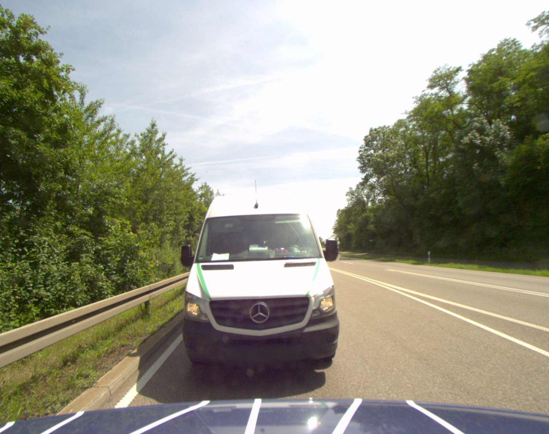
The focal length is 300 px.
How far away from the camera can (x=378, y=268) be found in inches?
845

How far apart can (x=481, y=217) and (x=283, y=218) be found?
3132 cm

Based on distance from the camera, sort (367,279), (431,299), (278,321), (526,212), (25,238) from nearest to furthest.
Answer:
(278,321), (25,238), (431,299), (367,279), (526,212)

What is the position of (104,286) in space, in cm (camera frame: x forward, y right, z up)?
(817, -496, -200)

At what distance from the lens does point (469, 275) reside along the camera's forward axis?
14919 mm

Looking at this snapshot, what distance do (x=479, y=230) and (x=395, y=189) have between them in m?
16.1

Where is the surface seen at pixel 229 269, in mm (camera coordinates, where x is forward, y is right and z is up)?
(3901, -607, -718)

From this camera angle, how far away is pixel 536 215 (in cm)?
2574

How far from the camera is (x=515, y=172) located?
21.8 m

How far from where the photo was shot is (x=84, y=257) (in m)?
8.41

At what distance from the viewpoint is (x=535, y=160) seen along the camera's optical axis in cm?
2153

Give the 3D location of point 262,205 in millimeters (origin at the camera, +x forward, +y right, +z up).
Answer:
(4973, -209, 175)

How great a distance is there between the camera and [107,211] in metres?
11.4

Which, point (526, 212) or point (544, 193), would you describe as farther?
point (526, 212)

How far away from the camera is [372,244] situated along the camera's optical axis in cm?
6287

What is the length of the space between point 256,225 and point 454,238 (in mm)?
33767

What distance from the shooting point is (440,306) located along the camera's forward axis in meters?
7.78

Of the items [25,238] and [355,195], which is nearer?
[25,238]

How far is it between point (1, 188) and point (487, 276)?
725 inches

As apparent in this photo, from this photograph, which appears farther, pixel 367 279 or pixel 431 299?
pixel 367 279

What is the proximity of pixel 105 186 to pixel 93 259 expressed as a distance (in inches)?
106

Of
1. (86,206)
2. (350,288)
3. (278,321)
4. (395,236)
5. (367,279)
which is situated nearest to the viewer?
(278,321)

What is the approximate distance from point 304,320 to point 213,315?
1000mm
